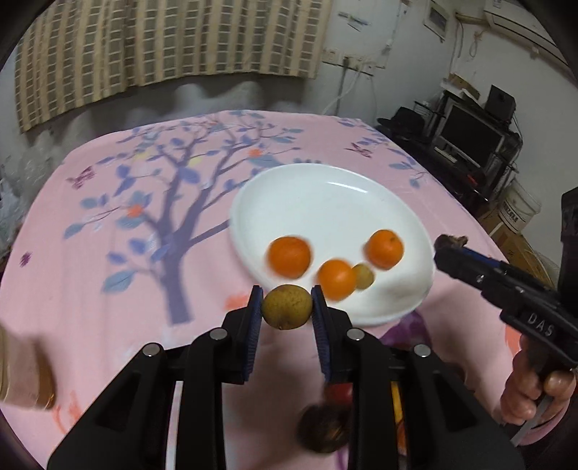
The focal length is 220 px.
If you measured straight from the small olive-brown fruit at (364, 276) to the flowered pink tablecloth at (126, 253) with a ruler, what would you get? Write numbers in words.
two hundred sixty-one millimetres
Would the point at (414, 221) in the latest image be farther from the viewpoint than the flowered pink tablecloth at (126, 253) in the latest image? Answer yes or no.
yes
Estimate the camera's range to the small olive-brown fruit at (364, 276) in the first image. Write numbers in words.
two hundred eight millimetres
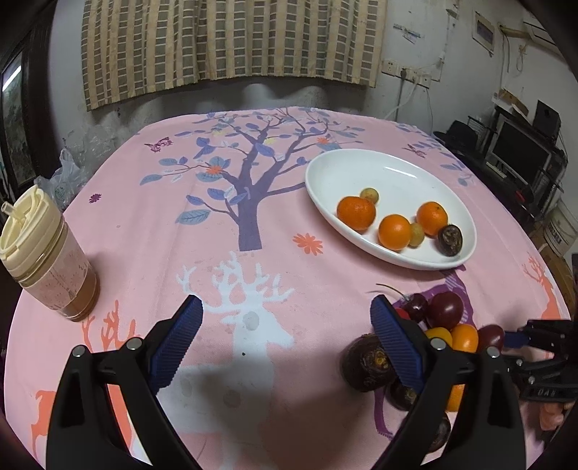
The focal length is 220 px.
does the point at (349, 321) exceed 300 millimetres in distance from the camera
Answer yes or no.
no
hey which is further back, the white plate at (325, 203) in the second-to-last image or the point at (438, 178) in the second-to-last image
the point at (438, 178) in the second-to-last image
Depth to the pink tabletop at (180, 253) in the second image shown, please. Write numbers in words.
two hundred thirteen millimetres
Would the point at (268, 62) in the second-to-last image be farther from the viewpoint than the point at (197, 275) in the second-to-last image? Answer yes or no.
yes
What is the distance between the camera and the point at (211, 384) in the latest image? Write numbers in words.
one hundred thirty millimetres
